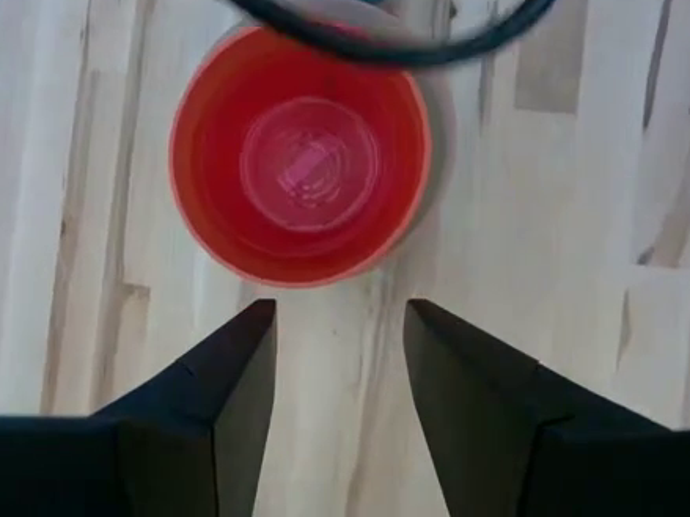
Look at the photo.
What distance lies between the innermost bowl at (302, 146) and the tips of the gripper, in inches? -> 9.7 in
